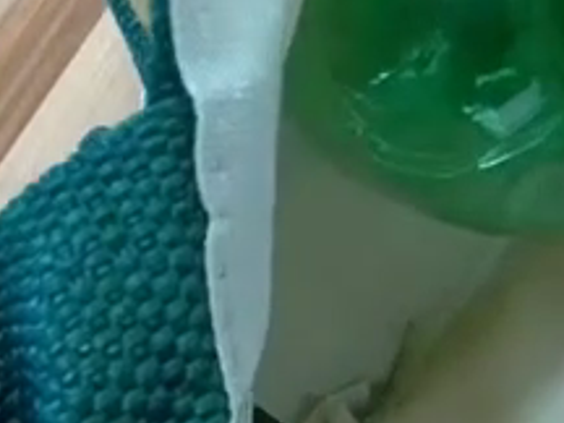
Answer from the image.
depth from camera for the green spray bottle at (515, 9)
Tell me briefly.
The camera is 18.8 centimeters from the green spray bottle at (515, 9).

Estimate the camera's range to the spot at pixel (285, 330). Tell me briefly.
The camera is 21.2 centimeters from the spot at pixel (285, 330).

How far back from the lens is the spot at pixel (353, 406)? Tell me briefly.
22.5 centimeters.

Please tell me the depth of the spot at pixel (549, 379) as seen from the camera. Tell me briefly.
It's 23.2 centimeters away.

